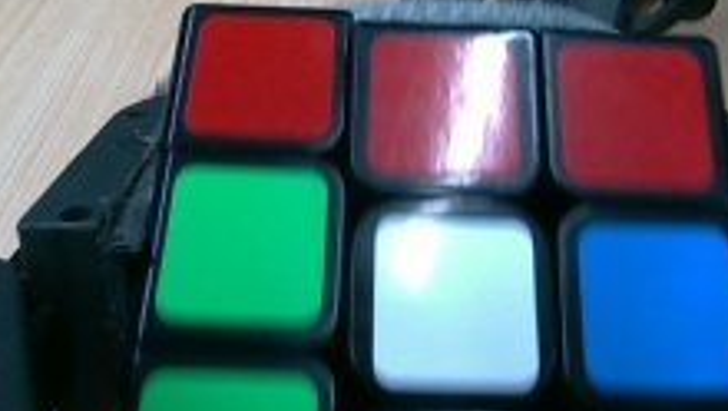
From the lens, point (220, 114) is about 8.3 cm away.
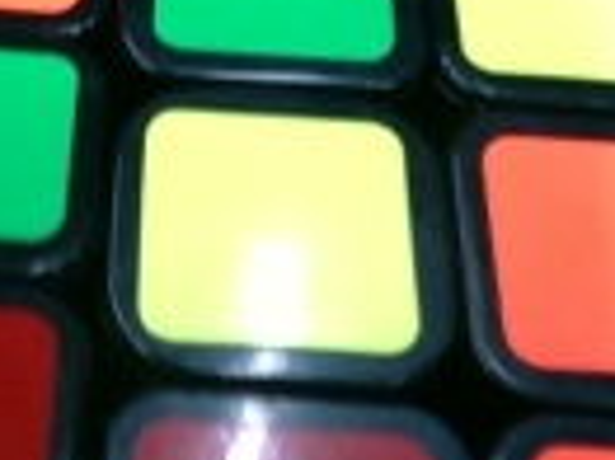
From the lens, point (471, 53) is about 8.3 cm away.
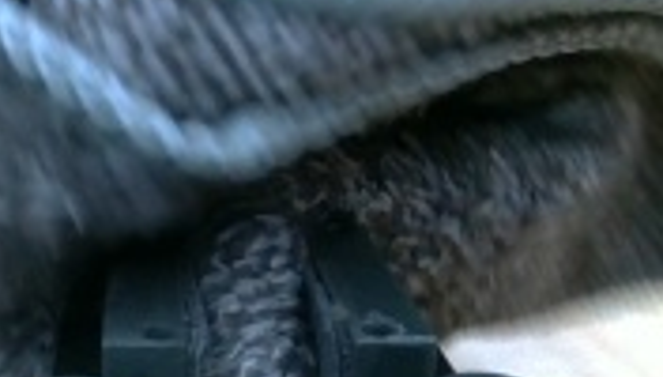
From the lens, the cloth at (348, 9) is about 7.5 cm away.
